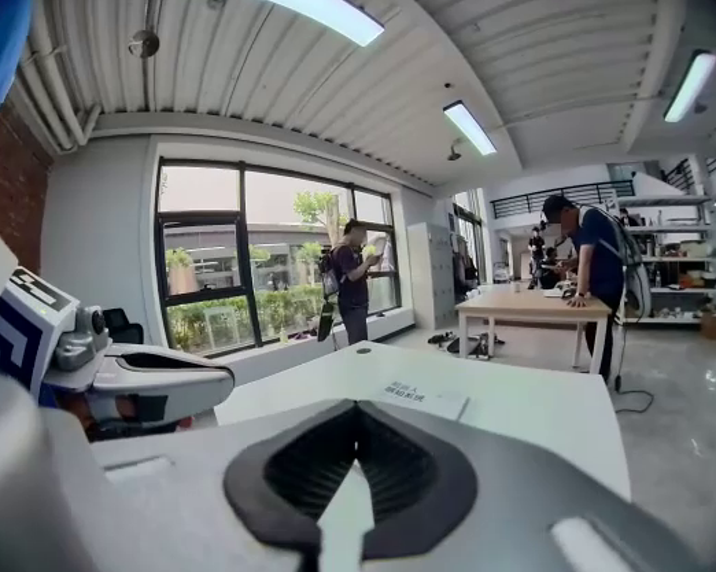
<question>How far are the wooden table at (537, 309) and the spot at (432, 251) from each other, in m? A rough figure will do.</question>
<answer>2.5 m</answer>
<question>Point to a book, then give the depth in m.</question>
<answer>(421, 397), 0.4 m</answer>
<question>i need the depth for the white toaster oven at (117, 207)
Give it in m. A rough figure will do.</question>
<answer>I don't see a white toaster oven.</answer>
